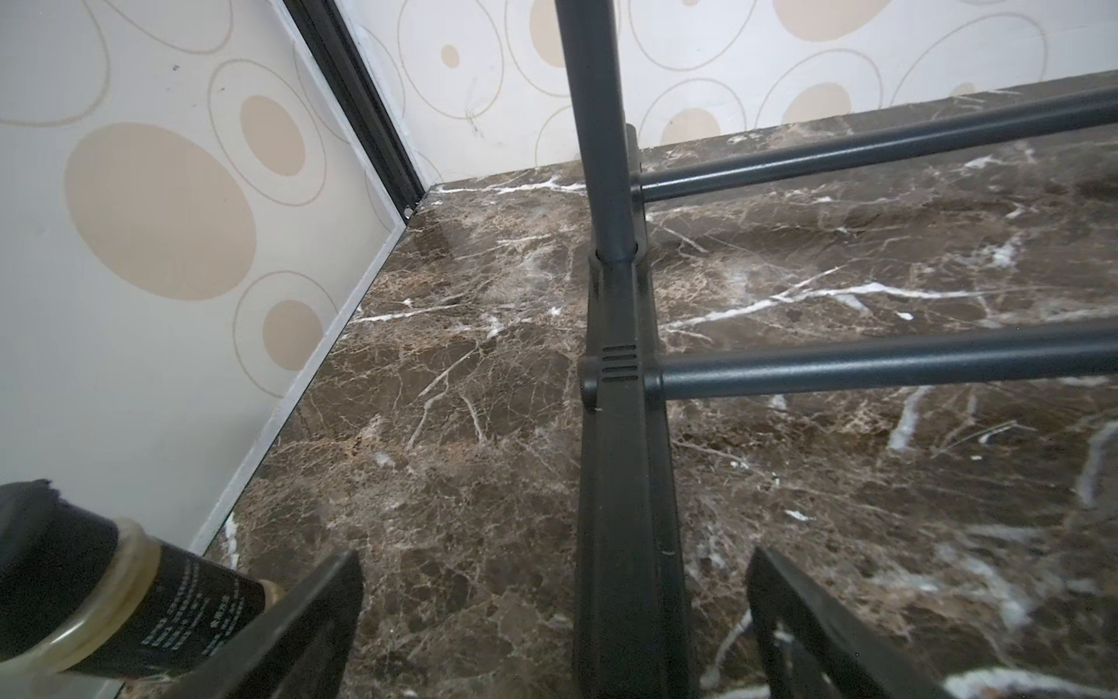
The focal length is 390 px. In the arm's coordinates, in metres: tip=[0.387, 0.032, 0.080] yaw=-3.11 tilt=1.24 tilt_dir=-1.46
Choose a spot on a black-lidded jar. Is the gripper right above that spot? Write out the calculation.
Black-lidded jar: pixel (114, 605)
Where the gripper would land: (580, 607)
Error right in the image ~ -0.138 m
Error up in the image ~ 0.000 m
Image right, in the arm's axes = (cos(yaw), sin(yaw)) = (cos(-3.11), sin(-3.11)) = (-1.000, -0.032)
Image up, in the arm's axes = (-sin(yaw), cos(yaw)) = (0.032, -1.000)
Move = error right * image right + error up * image up = -0.138 * (-1.000, -0.032) + 0.000 * (0.032, -1.000) = (0.138, 0.004) m
New position = tip + move = (0.387, 0.032) + (0.138, 0.004) = (0.525, 0.036) m
Distance to move = sqrt(0.138**2 + 0.004**2) = 0.138 m
Lined up (within 0.02 m)? 0.138 >= 0.02, so no
